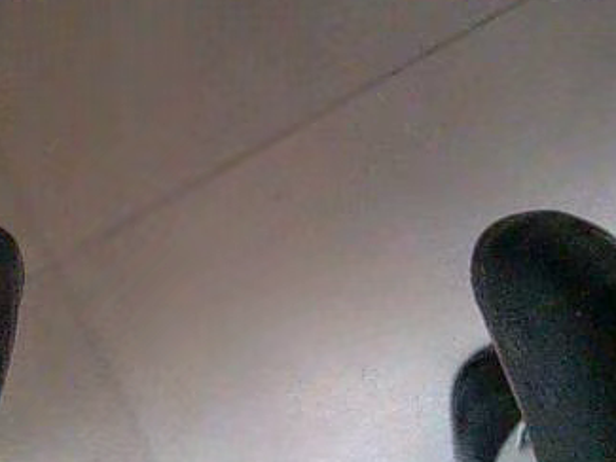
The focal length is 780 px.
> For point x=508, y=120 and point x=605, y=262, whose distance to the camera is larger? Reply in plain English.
I'd go with point x=508, y=120.
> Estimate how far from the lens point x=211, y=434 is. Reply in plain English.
It's roughly 67 centimetres from the lens.
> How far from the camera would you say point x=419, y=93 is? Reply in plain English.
Maybe 66 centimetres.
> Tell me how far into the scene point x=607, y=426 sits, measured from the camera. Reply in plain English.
8 centimetres, roughly.
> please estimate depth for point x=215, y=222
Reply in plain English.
67 centimetres or so.
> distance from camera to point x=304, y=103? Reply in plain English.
Maybe 66 centimetres.
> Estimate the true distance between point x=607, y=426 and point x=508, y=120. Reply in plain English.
approx 61 centimetres
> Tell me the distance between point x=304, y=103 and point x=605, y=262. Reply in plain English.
About 59 centimetres apart.
